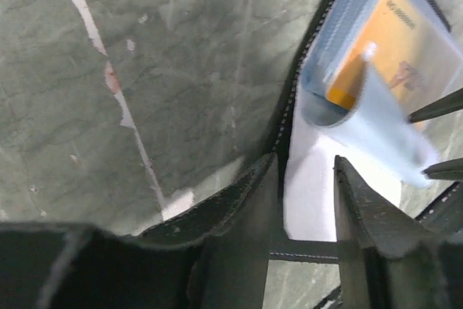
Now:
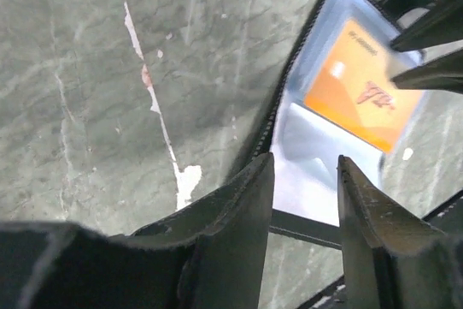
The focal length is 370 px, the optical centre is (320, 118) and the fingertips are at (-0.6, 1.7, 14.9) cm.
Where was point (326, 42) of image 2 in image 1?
[358, 18]
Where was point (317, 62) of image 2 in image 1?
[345, 45]
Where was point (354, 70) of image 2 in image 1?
[387, 50]
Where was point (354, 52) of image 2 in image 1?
[389, 28]
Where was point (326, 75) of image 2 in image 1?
[355, 60]
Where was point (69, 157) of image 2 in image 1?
[1, 203]
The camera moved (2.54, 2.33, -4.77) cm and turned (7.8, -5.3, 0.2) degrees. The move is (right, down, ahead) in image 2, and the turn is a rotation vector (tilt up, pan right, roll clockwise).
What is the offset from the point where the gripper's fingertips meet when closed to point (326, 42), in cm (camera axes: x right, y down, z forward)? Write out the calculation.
In image 1: (358, 18)
Lens distortion: small
Corrected for the turn = (358, 18) rotated by (-7.8, 5.3, -0.2) degrees = (391, 69)
Parallax in x = 391 - 326 = 65 px
Pixels from centre = 391 - 320 = 71 px
Depth = (focal length · move right - pixels from centre · move ahead) / parallax = (370 · 2.54 - 71 · (-4.77)) / 65 = (939.8 - (-338.67)) / 65 = 1278.47 / 65 = 19.7 cm
Right of the camera = (x - centre x) · depth / focal length = (326 - 320) · 19.7 / 370 = 0.3 cm
Down from the camera = (y - centre y) · depth / focal length = (42 - 118) · 19.7 / 370 = -4.0 cm
From the fingertips = (right, down, depth) - fingertips = (0.3, -4.0, 19.7) - (-0.6, 1.7, 14.9) = (0.9, -5.7, 4.8) cm
If I closed now, would that point be between the fingertips? no
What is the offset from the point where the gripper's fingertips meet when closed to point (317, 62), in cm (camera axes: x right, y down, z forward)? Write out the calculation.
In image 1: (345, 45)
Lens distortion: small
Corrected for the turn = (345, 45) rotated by (-7.8, 5.3, -0.2) degrees = (379, 96)
Parallax in x = 379 - 317 = 62 px
Pixels from centre = 379 - 320 = 59 px
Depth = (focal length · move right - pixels from centre · move ahead) / parallax = (370 · 2.54 - 59 · (-4.77)) / 62 = (939.8 - (-281.43)) / 62 = 1221.23 / 62 = 19.7 cm
Right of the camera = (x - centre x) · depth / focal length = (317 - 320) · 19.7 / 370 = -0.2 cm
Down from the camera = (y - centre y) · depth / focal length = (62 - 118) · 19.7 / 370 = -3.0 cm
From the fingertips = (right, down, depth) - fingertips = (-0.2, -3.0, 19.7) - (-0.6, 1.7, 14.9) = (0.4, -4.7, 4.8) cm
If I closed now, would that point be between the fingertips? no
